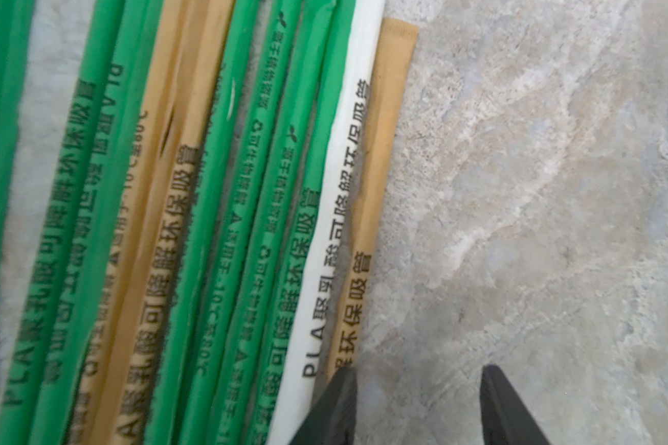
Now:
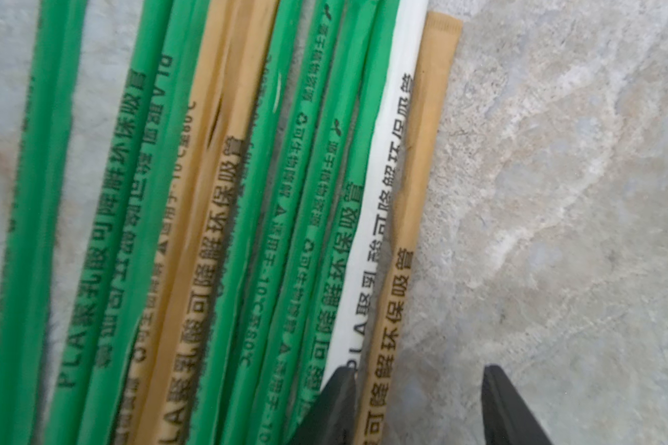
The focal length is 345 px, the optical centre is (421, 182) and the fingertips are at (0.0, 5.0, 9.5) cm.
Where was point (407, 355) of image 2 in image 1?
[367, 357]
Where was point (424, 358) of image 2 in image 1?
[384, 359]
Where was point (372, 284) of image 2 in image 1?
[329, 288]
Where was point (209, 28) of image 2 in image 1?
[161, 36]
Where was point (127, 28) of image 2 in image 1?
[76, 37]
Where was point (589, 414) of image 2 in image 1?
[547, 407]
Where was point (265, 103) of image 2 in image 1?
[219, 111]
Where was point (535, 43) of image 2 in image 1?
[490, 47]
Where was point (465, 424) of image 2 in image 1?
[425, 423]
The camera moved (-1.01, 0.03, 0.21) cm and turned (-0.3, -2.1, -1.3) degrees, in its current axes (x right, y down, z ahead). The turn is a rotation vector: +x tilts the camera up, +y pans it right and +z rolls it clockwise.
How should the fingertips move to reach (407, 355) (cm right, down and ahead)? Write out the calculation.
Same point in image 1: (367, 357)
Lens distortion: small
Without the rotation = (367, 357) rotated by (0.3, 2.1, 1.3) degrees = (376, 353)
Parallax in x = 376 - 407 = -31 px
Pixels from centre = 376 - 421 = -45 px
Depth = (focal length * move right - pixels from centre * move ahead) / parallax = (345 * (-1.01) - (-45) * 0.21) / (-31) = (-348.45 - (-9.45)) / (-31) = -339 / (-31) = 10.9 cm
Right of the camera ~ -0.4 cm
Down from the camera ~ 5.1 cm
Offset = (right, down, depth) - fingertips = (-0.4, 5.1, 10.9) - (0.0, 5.0, 9.5) = (-0.4, 0.1, 1.4) cm
Between the fingers? maybe
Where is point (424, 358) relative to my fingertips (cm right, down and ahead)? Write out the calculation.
Same point in image 1: (384, 359)
Lens distortion: small
Without the rotation = (384, 359) rotated by (0.3, 2.1, 1.3) degrees = (393, 355)
Parallax in x = 393 - 424 = -31 px
Pixels from centre = 393 - 421 = -28 px
Depth = (focal length * move right - pixels from centre * move ahead) / parallax = (345 * (-1.01) - (-28) * 0.21) / (-31) = (-348.45 - (-5.88)) / (-31) = -342.57 / (-31) = 11.1 cm
Right of the camera ~ 0.1 cm
Down from the camera ~ 5.2 cm
Offset = (right, down, depth) - fingertips = (0.1, 5.2, 11.1) - (0.0, 5.0, 9.5) = (0.1, 0.2, 1.6) cm
Between the fingers? maybe
